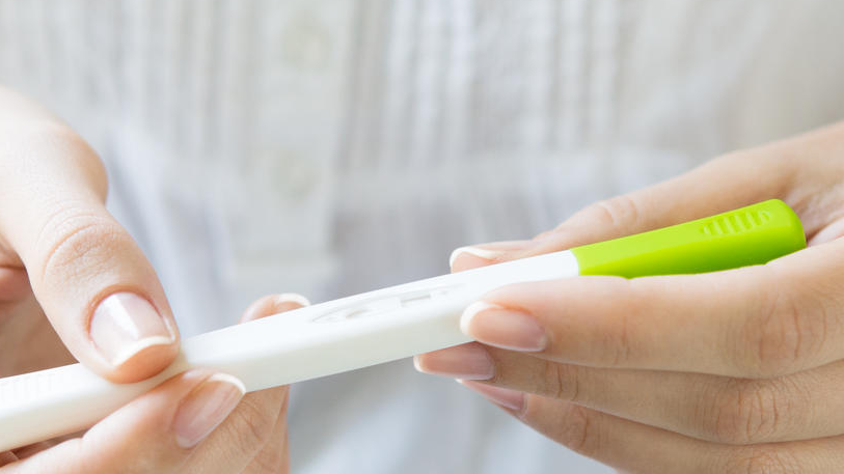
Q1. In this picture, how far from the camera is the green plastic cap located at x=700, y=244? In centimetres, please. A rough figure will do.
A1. 27

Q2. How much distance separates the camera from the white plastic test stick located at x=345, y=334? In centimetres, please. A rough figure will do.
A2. 25

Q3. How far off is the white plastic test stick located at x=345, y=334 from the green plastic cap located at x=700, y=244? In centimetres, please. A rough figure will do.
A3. 6

